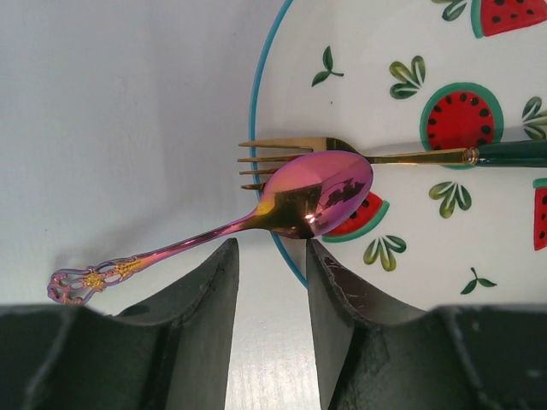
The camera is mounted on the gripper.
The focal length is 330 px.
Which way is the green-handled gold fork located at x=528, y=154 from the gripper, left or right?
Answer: Right!
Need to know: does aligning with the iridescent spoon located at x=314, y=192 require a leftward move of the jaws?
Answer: no
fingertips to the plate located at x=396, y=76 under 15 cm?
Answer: yes
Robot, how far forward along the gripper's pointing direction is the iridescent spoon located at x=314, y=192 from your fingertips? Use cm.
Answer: 0.8 cm along the approach axis.
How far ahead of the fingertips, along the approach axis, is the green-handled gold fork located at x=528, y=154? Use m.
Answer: Around 0.033 m to go.
